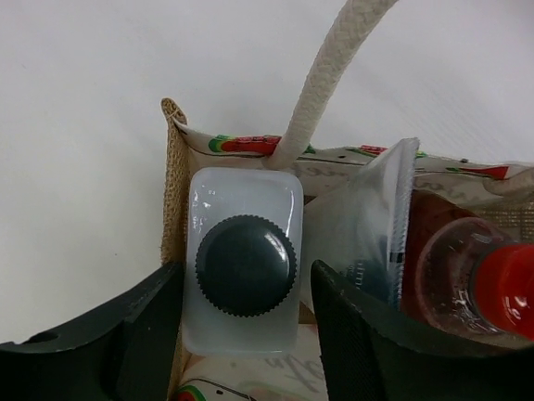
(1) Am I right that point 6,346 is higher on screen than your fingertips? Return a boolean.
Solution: False.
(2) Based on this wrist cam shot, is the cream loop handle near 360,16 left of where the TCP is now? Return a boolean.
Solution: False
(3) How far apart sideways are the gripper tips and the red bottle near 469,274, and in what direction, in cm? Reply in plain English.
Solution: Measured sideways from the fingers, the position of the red bottle near 469,274 is 8.2 centimetres right.
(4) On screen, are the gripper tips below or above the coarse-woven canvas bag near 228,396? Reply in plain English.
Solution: The gripper tips appear above the coarse-woven canvas bag near 228,396 in the image.
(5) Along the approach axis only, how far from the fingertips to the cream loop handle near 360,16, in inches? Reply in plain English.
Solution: The gripper's remaining advance to be level with the cream loop handle near 360,16 is 0.5 inches.
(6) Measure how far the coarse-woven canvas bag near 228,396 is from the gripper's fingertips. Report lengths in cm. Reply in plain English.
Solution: The coarse-woven canvas bag near 228,396 sits 6.2 centimetres from the gripper's fingertips.
